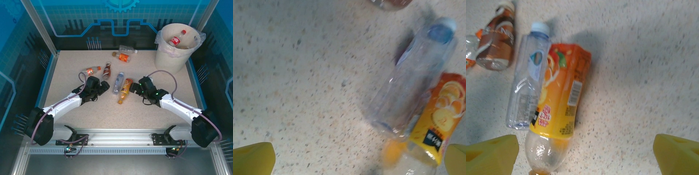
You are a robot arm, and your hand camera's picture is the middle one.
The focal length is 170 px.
1. How far left or right of the fingertips is the orange-labelled bottle seen at (441, 115)? Reply in plain English.
The side offset from the fingertips to the orange-labelled bottle seen at (441, 115) works out to 10.3cm to the right.
2. How far to go forward till I'm level with the orange-labelled bottle seen at (441, 115)? Reply in plain English.
Along where the gripper points, the separation between its tips and the orange-labelled bottle seen at (441, 115) is 11.1cm.
